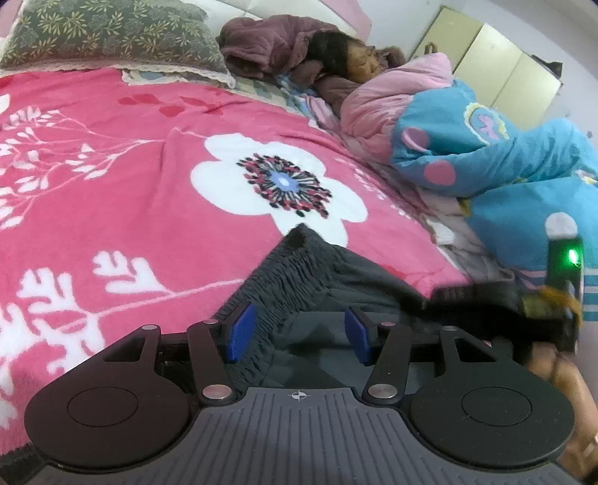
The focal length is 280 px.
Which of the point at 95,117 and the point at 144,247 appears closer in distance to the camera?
the point at 144,247

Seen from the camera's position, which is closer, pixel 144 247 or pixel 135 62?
pixel 144 247

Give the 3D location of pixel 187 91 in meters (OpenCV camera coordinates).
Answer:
(-0.204, -0.280, 0.424)

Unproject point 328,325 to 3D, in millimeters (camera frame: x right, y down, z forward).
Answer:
(16, 47, 157)

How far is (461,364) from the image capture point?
2.57 inches

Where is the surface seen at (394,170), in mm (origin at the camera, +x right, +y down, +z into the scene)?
(197, -156, 549)

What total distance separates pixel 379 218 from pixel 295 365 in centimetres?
30.8

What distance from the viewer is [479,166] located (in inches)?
15.31

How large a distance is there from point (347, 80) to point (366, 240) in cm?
54.5

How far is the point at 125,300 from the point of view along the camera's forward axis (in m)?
0.130

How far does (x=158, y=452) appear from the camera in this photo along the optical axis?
0.126 feet

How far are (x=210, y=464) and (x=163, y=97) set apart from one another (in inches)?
18.93

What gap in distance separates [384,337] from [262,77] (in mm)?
714

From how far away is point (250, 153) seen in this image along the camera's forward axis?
1.165 ft

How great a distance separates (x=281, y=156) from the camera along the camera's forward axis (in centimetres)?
39.2

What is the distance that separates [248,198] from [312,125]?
1.472 ft

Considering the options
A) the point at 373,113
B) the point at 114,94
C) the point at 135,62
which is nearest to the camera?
the point at 114,94

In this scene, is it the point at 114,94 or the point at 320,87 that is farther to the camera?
the point at 320,87

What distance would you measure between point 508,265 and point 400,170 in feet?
0.874

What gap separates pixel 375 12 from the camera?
103.7 cm

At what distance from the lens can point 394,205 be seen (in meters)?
0.487

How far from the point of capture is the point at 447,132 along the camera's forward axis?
0.436m

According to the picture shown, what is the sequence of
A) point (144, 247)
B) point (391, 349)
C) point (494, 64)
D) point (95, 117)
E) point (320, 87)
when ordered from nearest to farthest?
1. point (391, 349)
2. point (144, 247)
3. point (95, 117)
4. point (320, 87)
5. point (494, 64)
